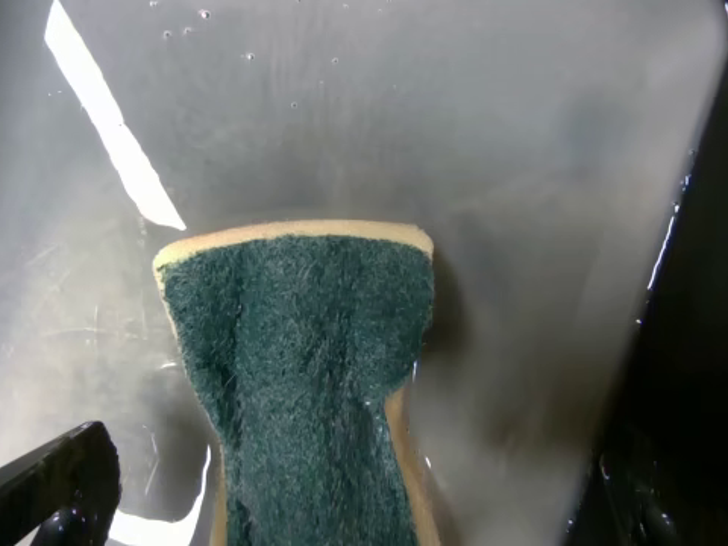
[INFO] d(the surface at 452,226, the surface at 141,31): 3 inches
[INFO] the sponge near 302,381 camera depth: 3 inches
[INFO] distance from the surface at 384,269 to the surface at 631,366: 3 inches
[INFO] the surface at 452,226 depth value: 5 inches
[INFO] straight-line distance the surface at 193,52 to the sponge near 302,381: 3 inches
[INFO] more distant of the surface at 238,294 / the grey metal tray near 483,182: the grey metal tray near 483,182
